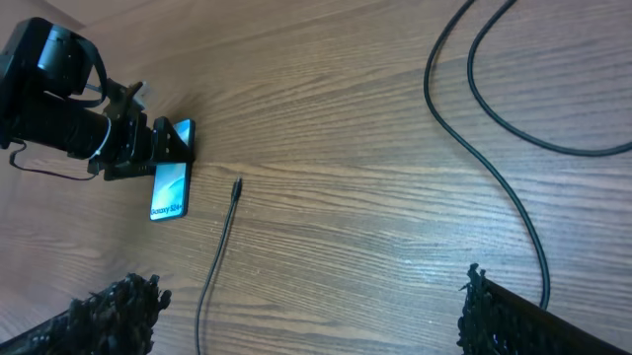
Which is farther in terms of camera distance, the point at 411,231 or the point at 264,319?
the point at 264,319

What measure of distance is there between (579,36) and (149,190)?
1.898 ft

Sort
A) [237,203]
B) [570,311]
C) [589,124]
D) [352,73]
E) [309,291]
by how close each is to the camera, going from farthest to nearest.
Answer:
[237,203] > [352,73] > [309,291] > [589,124] > [570,311]

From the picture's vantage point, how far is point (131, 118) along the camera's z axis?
1.355ft

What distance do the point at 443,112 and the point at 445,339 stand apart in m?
0.21

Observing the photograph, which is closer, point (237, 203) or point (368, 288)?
point (368, 288)

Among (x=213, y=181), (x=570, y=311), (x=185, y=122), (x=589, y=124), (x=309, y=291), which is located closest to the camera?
(x=570, y=311)

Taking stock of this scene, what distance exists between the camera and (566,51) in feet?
0.94

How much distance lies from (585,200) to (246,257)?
33.8cm

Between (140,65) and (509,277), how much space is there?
0.72 m

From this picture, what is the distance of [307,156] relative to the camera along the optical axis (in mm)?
389

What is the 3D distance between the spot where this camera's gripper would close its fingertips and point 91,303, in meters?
0.06

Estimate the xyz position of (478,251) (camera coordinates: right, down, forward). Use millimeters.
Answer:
(143, 66, 276)

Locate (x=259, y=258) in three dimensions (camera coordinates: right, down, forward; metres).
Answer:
(-0.064, 0.099, 0.383)

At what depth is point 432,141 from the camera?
321 mm

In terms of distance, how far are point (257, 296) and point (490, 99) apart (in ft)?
1.06

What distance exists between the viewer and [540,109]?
0.925ft

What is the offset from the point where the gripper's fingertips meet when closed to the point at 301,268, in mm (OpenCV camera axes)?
(-12, 67, 257)

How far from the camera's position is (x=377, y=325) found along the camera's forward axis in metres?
0.30

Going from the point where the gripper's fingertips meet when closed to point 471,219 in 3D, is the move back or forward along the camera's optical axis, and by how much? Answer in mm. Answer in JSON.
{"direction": "forward", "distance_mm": 190}

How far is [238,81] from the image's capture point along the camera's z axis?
49.0cm

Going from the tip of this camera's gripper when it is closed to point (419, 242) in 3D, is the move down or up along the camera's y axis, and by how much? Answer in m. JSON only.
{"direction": "down", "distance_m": 0.028}

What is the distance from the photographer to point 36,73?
12.95 inches

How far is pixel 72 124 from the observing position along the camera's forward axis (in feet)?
1.18

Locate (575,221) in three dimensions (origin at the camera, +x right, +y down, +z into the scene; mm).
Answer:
(206, 36, 249)

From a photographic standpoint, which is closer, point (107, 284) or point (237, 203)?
point (237, 203)

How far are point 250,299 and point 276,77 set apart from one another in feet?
0.97
